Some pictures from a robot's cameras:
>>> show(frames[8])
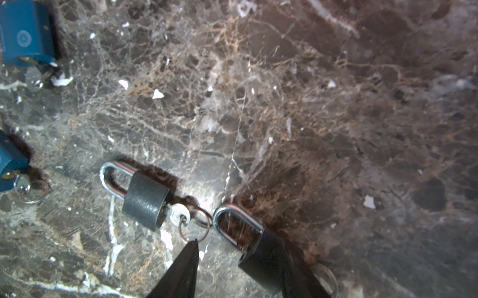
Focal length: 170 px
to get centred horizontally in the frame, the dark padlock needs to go right.
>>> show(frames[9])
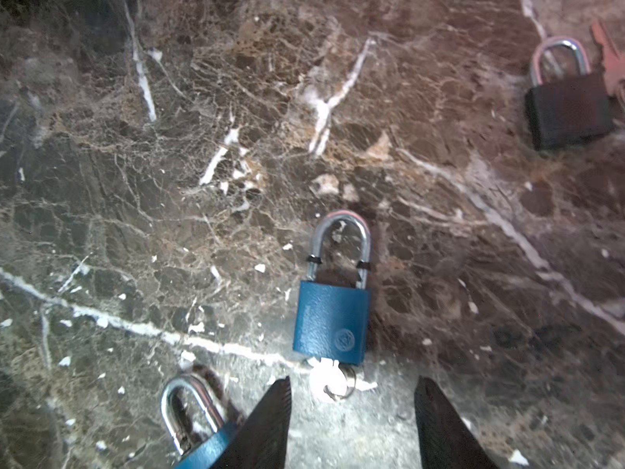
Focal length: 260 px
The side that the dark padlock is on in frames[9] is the right.
